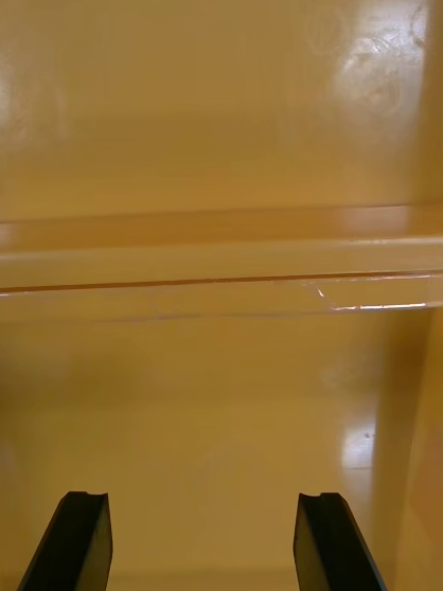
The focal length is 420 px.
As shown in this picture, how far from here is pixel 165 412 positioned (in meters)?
0.269

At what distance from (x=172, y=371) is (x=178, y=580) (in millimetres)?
182

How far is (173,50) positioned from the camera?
8.07 inches

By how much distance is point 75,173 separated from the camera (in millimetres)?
220

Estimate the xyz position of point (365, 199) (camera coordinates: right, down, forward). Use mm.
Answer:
(78, -52, 232)

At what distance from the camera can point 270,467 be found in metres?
0.286

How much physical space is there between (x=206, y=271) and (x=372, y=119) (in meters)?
0.126

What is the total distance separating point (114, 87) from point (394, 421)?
262mm

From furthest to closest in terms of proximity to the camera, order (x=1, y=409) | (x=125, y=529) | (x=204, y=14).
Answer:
(x=125, y=529), (x=1, y=409), (x=204, y=14)

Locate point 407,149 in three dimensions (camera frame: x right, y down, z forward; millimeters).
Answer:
(98, -77, 225)

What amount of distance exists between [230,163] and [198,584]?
0.310 meters

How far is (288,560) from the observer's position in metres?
0.313

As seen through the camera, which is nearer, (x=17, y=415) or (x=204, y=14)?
(x=204, y=14)

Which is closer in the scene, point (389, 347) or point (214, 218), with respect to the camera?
point (214, 218)

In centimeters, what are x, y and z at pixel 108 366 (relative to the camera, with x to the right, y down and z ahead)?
(-7.0, 4.5, 25.7)

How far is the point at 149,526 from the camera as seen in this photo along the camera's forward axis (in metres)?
0.298

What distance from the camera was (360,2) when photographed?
203 mm

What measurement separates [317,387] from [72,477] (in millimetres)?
178

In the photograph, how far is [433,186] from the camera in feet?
0.760

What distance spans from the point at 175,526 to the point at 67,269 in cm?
22.2

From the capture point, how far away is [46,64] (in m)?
0.204

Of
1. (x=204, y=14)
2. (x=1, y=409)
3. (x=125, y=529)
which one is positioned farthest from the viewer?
(x=125, y=529)
